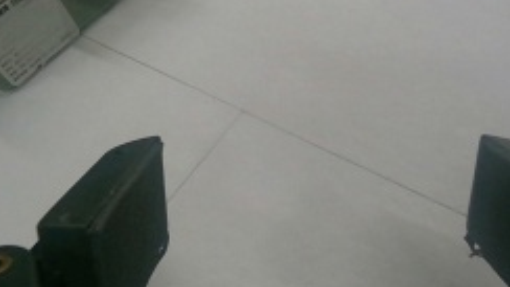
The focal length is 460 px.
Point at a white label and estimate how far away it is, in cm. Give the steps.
Pixel: (28, 28)
Endpoints: (2, 3), (49, 59)
Span in pixels = √((49 − 2)² + (59 − 3)²) = 73 px
Physical span ≈ 2.7 cm
Distance from the camera = focal length × physical span ÷ span in pixels = 460 × 2.7 ÷ 73 = 17.0 cm
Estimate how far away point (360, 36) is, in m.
0.168
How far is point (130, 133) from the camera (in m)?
0.160
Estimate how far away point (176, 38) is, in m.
0.183
